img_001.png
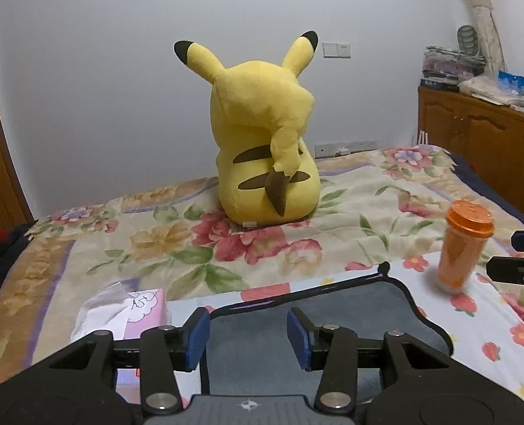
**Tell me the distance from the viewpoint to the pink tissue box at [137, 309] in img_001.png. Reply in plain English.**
About 33.6 cm.

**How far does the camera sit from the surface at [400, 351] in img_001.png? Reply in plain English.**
7.8 cm.

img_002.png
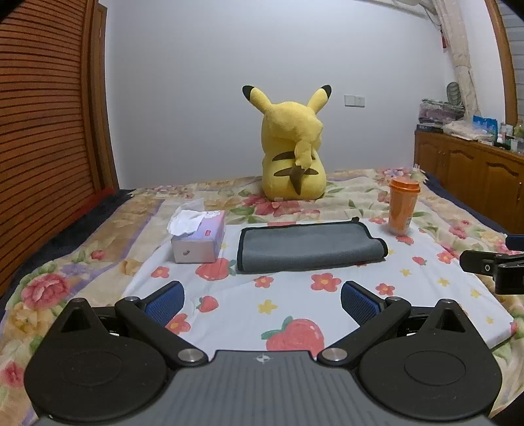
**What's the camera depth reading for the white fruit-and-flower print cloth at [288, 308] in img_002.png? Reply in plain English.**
It's 35.5 cm away.

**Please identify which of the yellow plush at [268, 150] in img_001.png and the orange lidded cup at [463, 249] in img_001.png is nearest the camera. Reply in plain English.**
the orange lidded cup

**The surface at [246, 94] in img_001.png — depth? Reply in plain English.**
About 52.4 cm.

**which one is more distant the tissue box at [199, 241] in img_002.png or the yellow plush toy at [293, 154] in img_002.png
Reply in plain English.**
The yellow plush toy is deeper.

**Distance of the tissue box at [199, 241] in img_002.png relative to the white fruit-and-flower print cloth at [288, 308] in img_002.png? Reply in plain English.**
Roughly 21.8 cm.

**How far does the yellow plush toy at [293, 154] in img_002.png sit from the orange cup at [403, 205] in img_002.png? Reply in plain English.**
They're about 42.3 cm apart.

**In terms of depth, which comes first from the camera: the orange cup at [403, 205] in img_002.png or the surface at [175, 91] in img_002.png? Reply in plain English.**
It looks like the orange cup at [403, 205] in img_002.png is nearer.

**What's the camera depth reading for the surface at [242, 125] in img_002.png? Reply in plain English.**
Roughly 170.0 cm from the viewpoint.

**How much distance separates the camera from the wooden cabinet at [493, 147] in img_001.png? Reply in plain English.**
I'd say 114.2 cm.

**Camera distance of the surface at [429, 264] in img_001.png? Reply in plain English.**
That's 45.9 cm.

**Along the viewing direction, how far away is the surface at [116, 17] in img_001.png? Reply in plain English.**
114.7 cm from the camera.

